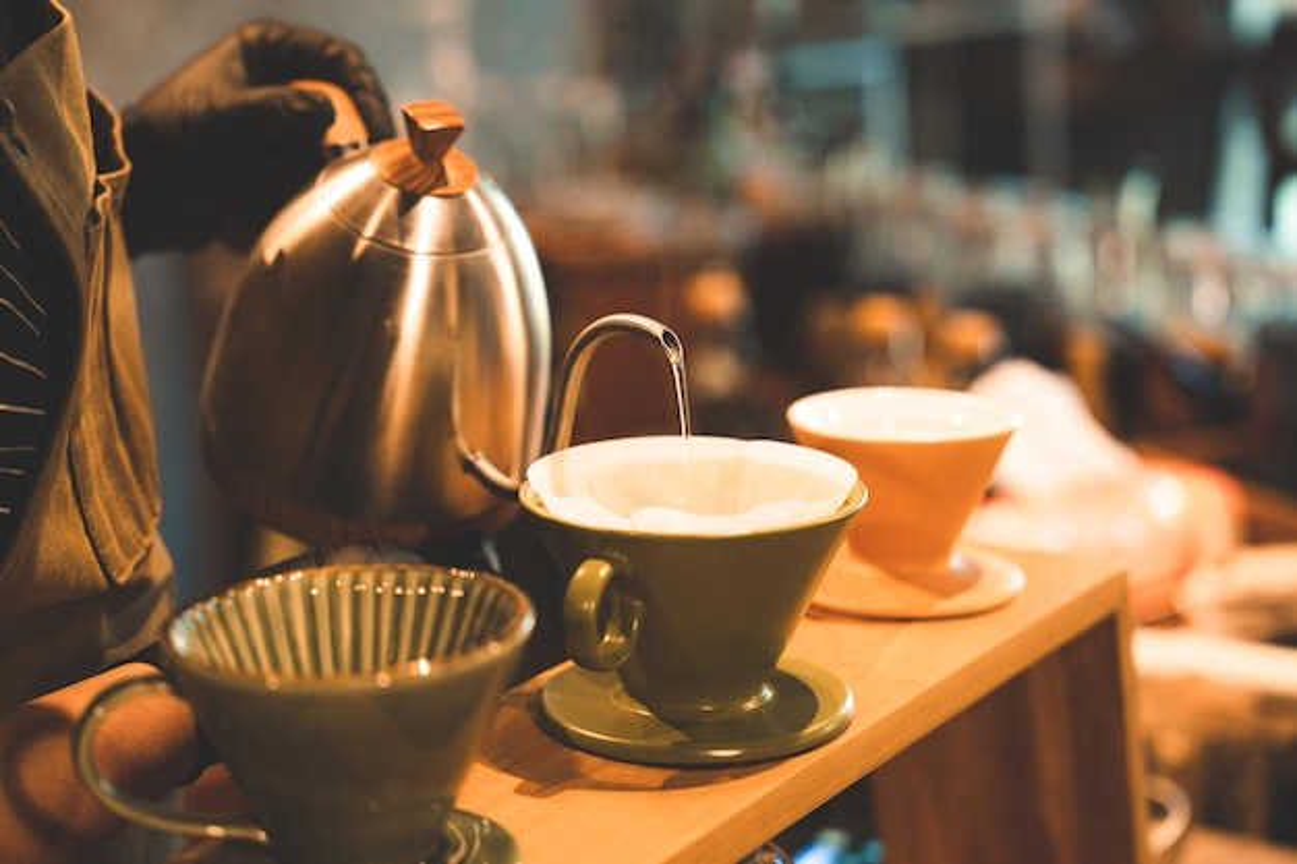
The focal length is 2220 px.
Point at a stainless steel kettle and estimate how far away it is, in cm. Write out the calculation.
Position in the image: (384, 351)
Opposite edges: (322, 541), (454, 110)
Span in the image = sqrt((454 - 322)^2 + (541 - 110)^2) = 451 px
True span: about 17.4 cm
Distance = focal length * true span / span in the image = 2220 * 17.4 / 451 = 85.6 cm
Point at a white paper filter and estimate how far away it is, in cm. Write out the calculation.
Position in the image: (693, 485)
Opposite edges: (527, 477), (854, 481)
Span in the image = sqrt((854 - 527)^2 + (481 - 477)^2) = 327 px
True span: about 11.4 cm
Distance = focal length * true span / span in the image = 2220 * 11.4 / 327 = 77.4 cm
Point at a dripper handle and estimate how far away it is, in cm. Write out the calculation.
Position in the image: (139, 804)
Opposite edges: (83, 713), (268, 844)
Span in the image = sqrt((268 - 83)^2 + (844 - 713)^2) = 227 px
True span: about 6.6 cm
Distance = focal length * true span / span in the image = 2220 * 6.6 / 227 = 64.5 cm
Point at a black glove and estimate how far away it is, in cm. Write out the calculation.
Position in the image: (239, 135)
Opposite edges: (125, 224), (351, 44)
Span in the image = sqrt((351 - 125)^2 + (224 - 44)^2) = 289 px
True span: about 12.6 cm
Distance = focal length * true span / span in the image = 2220 * 12.6 / 289 = 96.8 cm
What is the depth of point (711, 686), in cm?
74.2
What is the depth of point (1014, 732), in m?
0.951
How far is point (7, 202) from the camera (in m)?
0.760
